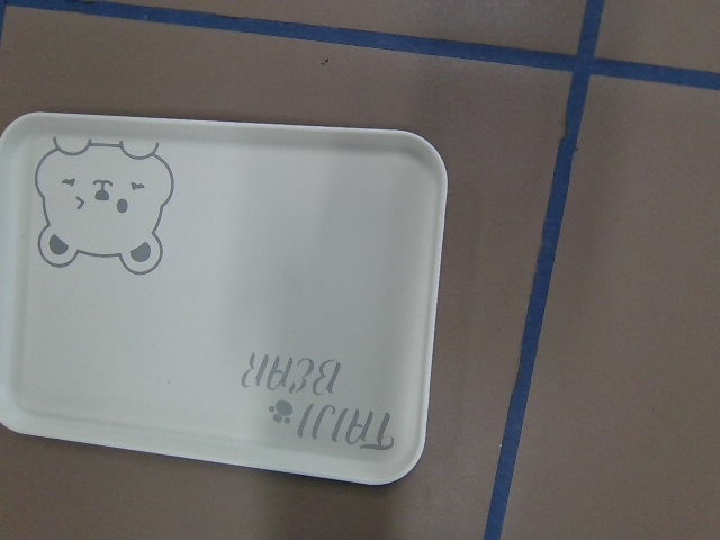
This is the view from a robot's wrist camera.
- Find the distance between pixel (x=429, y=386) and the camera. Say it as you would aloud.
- Thirteen inches
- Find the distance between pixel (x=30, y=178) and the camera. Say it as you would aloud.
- Fourteen inches
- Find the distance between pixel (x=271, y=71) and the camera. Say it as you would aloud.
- Thirteen inches
